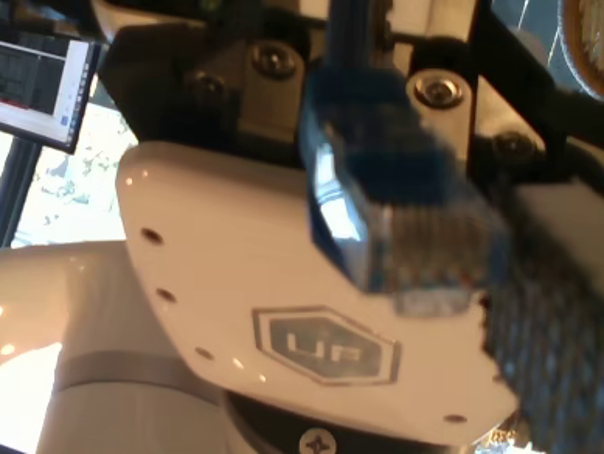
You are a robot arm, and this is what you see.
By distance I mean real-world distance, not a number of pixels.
[INFO] distance from the spot at pixel column 522, row 302 to the spot at pixel column 33, row 47: 7.0 ft
[INFO] the spot at pixel column 2, row 445 to the spot at pixel column 13, row 92 dist: 5.2 ft
[INFO] the spot at pixel column 489, row 344 distance from lens: 0.4 ft
